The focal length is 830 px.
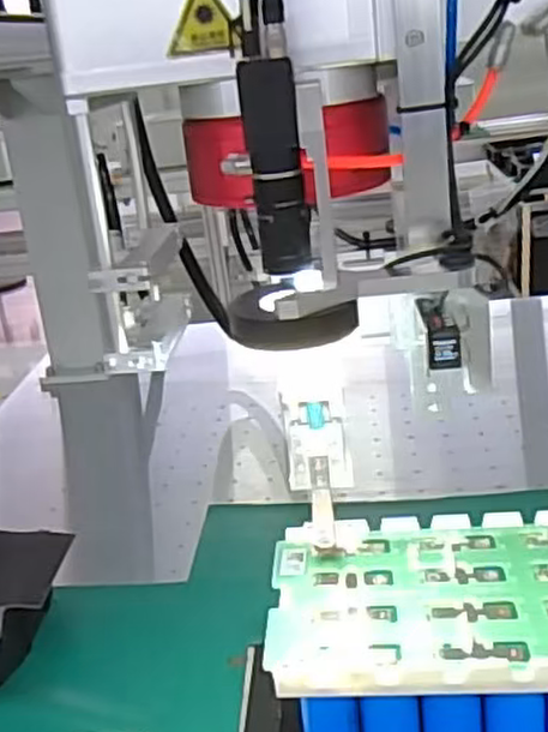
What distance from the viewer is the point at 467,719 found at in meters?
0.593

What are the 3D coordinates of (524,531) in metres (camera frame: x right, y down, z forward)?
(0.203, 0.133, 0.690)

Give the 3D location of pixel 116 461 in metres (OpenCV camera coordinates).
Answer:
(-0.318, 0.191, 1.677)

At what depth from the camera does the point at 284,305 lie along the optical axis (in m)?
0.437

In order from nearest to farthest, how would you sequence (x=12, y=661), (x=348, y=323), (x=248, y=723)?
1. (x=348, y=323)
2. (x=248, y=723)
3. (x=12, y=661)

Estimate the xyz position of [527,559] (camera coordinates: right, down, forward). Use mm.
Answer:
(196, 150, 661)

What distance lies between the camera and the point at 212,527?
3.379 ft

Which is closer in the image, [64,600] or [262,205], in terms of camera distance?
[262,205]

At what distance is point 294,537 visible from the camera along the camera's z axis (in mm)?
713

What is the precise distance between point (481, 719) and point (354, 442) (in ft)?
2.066

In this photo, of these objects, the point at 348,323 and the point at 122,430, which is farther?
the point at 122,430

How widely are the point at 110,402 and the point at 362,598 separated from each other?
3.578 ft

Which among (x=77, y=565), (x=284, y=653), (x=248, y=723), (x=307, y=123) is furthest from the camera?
(x=77, y=565)

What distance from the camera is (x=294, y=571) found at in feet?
2.207

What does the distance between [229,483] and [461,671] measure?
0.948m

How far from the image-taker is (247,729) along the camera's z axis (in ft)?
2.416

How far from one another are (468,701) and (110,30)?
0.499m

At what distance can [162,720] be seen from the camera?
760mm

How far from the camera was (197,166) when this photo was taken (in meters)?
0.516

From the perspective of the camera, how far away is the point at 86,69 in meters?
0.483

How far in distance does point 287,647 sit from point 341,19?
16.37 inches

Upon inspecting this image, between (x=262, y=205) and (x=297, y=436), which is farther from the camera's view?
(x=297, y=436)

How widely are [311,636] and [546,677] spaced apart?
15.8 cm
